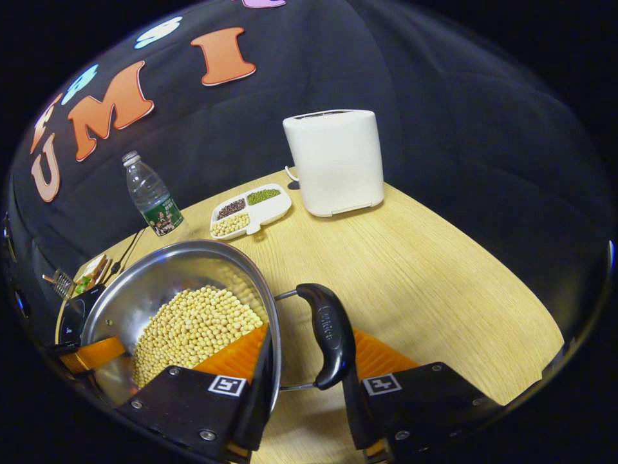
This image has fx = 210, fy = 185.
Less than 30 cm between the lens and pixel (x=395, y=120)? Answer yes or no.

No

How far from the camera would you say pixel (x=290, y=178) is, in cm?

Roughly 47.0 cm.

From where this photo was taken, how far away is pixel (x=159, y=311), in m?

Roughly 0.196 m from the viewpoint.

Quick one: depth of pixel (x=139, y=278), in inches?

Pixel (x=139, y=278) sits about 7.5 in away.

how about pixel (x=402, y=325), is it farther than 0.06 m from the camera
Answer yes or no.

Yes

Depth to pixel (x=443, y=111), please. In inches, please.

15.0 in.

